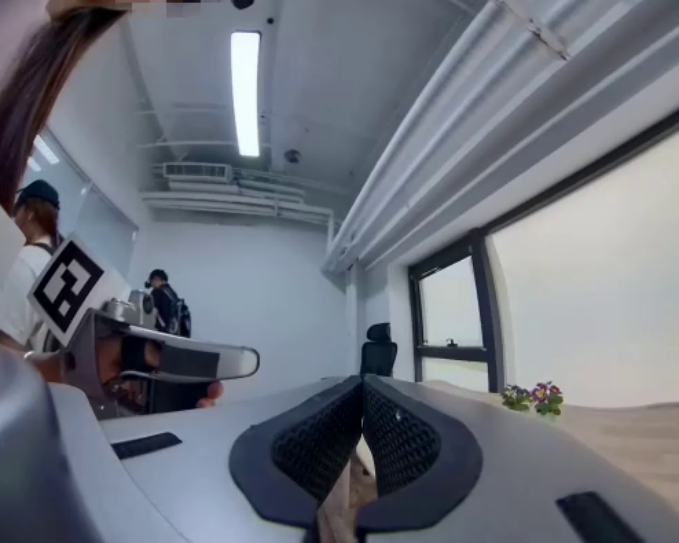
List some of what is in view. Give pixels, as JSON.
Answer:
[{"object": "long ceiling strip light", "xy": [246, 91]}]

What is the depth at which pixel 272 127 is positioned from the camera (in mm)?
2087

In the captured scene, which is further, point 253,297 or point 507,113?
point 253,297

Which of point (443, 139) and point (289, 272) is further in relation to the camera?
point (289, 272)

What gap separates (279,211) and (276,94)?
147.4 cm

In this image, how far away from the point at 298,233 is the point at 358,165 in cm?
131.8

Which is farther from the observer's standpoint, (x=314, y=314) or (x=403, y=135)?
(x=314, y=314)

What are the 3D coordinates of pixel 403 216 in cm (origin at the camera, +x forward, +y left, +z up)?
(161.7, -51.8, 45.3)

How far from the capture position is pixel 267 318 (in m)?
2.689

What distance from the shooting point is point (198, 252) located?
2.749 m

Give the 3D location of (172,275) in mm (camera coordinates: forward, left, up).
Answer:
(2569, 2374, -50)

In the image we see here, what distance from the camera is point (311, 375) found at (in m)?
2.572

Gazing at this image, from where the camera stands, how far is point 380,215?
1.563 meters

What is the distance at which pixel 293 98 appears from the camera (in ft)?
5.755

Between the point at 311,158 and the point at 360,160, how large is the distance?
0.652 metres

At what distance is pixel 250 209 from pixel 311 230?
3.107ft

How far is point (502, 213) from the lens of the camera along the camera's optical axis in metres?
1.088

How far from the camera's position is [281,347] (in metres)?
2.611
